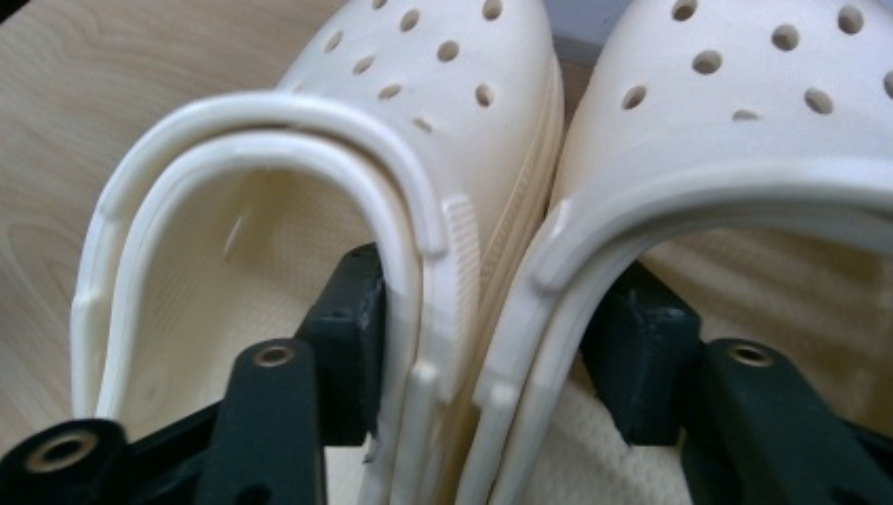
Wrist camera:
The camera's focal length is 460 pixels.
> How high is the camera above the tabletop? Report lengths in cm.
15.7
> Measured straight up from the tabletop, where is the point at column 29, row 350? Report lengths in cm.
0.0
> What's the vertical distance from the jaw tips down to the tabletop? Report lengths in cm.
5.3
